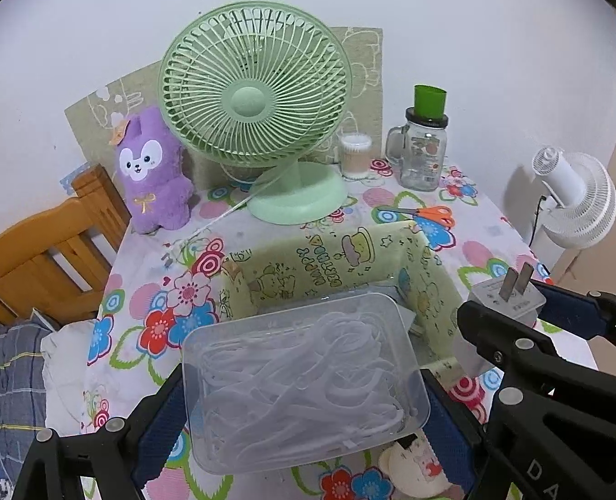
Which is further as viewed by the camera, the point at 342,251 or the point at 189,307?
the point at 189,307

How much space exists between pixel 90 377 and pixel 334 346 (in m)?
0.377

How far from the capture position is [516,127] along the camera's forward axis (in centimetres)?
54.3

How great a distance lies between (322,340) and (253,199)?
15.46 inches

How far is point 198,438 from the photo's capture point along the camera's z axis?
8.4 cm

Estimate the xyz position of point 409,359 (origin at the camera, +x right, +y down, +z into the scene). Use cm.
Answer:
(4.1, 4.2, 10.0)

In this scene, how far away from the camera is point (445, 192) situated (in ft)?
1.547

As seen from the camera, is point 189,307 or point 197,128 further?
point 189,307

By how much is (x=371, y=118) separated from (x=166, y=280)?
474mm

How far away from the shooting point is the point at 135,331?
1.053ft

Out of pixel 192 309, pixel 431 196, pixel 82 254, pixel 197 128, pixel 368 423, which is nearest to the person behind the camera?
pixel 368 423

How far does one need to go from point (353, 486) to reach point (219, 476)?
0.426 ft

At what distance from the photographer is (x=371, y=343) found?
104 mm

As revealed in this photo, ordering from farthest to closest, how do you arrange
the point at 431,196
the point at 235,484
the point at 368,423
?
the point at 431,196 → the point at 235,484 → the point at 368,423

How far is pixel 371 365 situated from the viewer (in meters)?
0.099

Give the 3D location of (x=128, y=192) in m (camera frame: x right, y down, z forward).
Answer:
(-0.310, -0.112, 0.412)

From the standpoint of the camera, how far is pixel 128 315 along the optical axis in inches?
13.41

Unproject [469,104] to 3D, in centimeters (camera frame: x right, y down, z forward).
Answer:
(36.0, -34.4, 50.0)

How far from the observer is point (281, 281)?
0.287 meters

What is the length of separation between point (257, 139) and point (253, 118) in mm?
27

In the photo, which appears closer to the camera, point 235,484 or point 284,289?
point 235,484

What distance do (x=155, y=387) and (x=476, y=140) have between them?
2.634 ft

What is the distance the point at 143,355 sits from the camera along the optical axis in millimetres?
294
